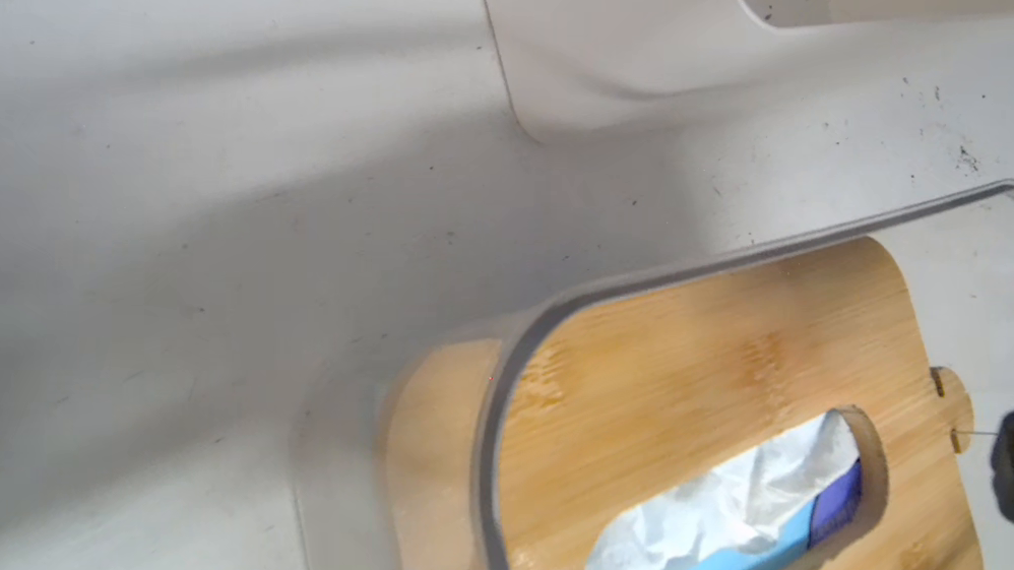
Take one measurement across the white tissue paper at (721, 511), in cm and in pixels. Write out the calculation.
Physical size ≈ 2.0 cm
Edge pixels: (703, 475), (742, 552)
Size in the image = √((742 − 703)² + (552 − 475)²) = 86 px
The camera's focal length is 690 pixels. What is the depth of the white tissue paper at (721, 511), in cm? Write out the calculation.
Distance from the camera = focal length × physical size / size in the image = 690 × 2.0 / 86 = 16.0 cm
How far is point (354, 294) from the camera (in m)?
0.192
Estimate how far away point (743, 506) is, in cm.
15.7
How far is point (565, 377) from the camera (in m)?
0.136
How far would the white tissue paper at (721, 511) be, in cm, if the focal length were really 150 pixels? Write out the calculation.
Distance from the camera = focal length × physical size / size in the image = 150 × 2.0 / 86 = 3.5 cm
